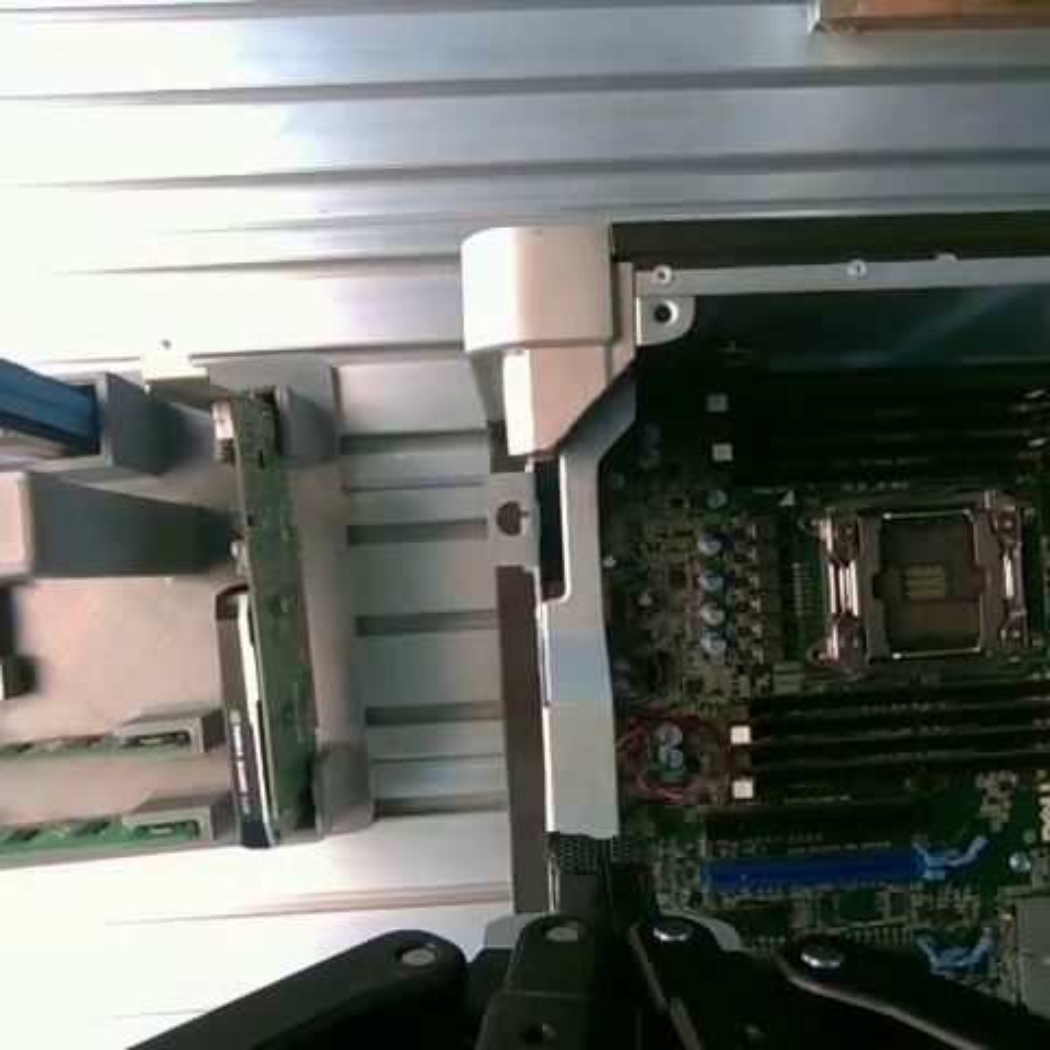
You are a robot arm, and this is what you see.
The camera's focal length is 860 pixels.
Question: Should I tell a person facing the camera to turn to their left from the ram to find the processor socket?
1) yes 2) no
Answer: 1)

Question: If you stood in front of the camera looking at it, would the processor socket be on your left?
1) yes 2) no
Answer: 1)

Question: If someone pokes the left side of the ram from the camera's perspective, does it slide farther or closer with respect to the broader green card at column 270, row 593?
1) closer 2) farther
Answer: 1)

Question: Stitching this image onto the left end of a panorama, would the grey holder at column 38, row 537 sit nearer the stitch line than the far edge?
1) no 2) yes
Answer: 1)

